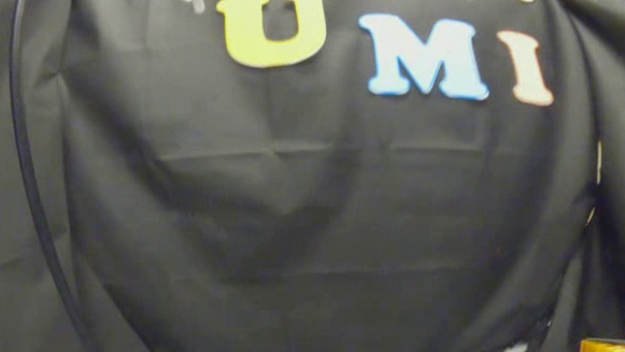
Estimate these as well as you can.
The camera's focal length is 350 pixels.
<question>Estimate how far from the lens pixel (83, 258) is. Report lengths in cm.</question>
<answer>Looking through the camera, pixel (83, 258) is about 93.3 centimetres away.</answer>
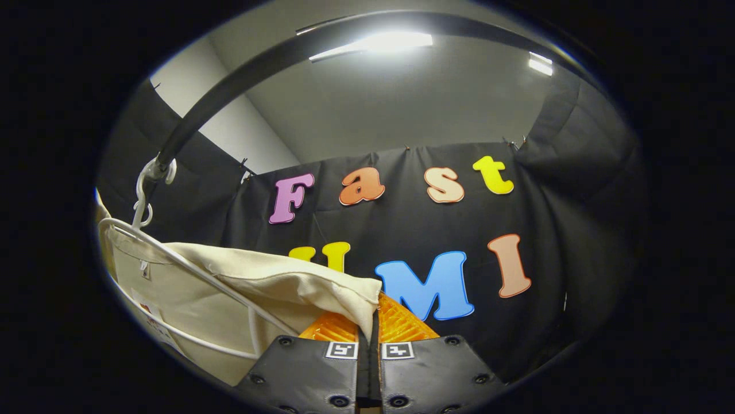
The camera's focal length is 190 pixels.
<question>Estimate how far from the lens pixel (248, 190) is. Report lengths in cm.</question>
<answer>Looking through the camera, pixel (248, 190) is about 103.9 centimetres away.</answer>
